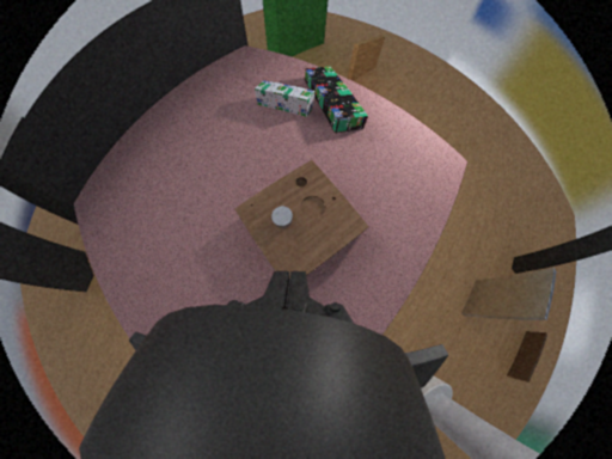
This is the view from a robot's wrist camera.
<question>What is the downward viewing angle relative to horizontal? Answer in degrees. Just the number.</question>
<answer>75</answer>
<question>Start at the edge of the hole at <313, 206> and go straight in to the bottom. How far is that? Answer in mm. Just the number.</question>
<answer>4</answer>
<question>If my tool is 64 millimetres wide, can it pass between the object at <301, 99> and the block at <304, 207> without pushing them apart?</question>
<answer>yep</answer>
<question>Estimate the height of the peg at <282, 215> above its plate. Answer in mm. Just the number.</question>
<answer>14</answer>
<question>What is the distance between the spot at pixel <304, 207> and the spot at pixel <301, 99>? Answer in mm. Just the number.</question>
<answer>220</answer>
